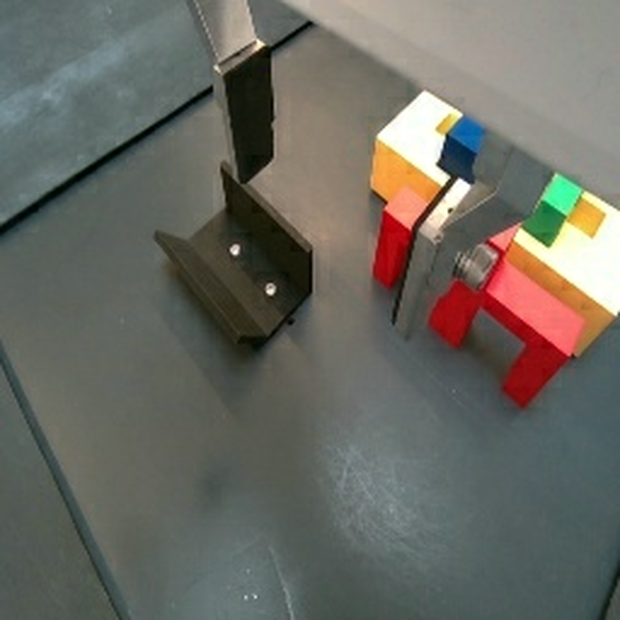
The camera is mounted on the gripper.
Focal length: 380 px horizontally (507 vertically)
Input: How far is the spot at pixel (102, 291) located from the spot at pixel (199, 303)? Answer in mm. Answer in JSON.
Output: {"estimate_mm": 96}
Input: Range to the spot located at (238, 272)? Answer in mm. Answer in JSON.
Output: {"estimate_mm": 364}
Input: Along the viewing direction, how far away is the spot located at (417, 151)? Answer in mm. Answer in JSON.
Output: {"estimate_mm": 365}
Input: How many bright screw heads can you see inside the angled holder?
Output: There are two screw heads visible inside it.
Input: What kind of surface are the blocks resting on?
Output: A smooth, dark grey flat surface with scuffs
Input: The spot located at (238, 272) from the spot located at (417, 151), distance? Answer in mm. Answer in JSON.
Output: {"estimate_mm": 194}
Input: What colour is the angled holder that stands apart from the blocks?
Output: Black
